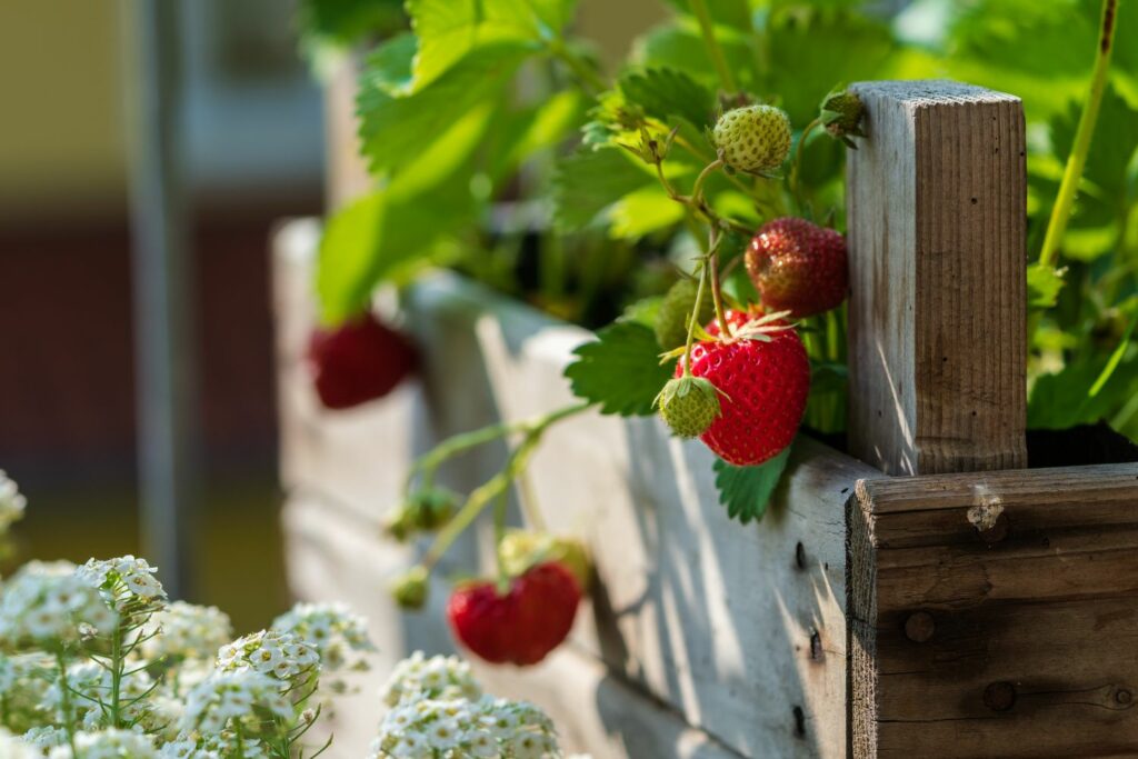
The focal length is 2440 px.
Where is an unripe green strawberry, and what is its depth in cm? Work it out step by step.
Location: (542, 552)
Edge pixels: (499, 546), (590, 563)
Size in pixels = √((590 − 499)² + (563 − 546)²) = 93 px
Real size ≈ 2.9 cm
Depth = focal length × real size ÷ size in pixels = 2440 × 2.9 ÷ 93 = 76.1 cm
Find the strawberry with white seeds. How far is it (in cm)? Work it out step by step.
Location: (754, 387)
Edge pixels: (750, 466), (757, 318)
Size in pixels = √((757 − 750)² + (466 − 318)²) = 148 px
Real size ≈ 3.6 cm
Depth = focal length × real size ÷ size in pixels = 2440 × 3.6 ÷ 148 = 59.4 cm
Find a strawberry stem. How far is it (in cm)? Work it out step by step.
Location: (499, 479)
Edge pixels: (421, 563), (585, 401)
Size in pixels = √((585 − 421)² + (563 − 401)²) = 231 px
Real size ≈ 7.0 cm
Depth = focal length × real size ÷ size in pixels = 2440 × 7.0 ÷ 231 = 73.9 cm
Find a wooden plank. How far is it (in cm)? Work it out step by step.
Location: (939, 280)
Edge pixels: (936, 82), (939, 471)
Size in pixels = √((939 − 936)² + (471 − 82)²) = 389 px
Real size ≈ 9.3 cm
Depth = focal length × real size ÷ size in pixels = 2440 × 9.3 ÷ 389 = 58.3 cm
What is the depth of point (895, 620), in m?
0.58
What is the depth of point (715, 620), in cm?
66.9
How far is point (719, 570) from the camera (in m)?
0.66
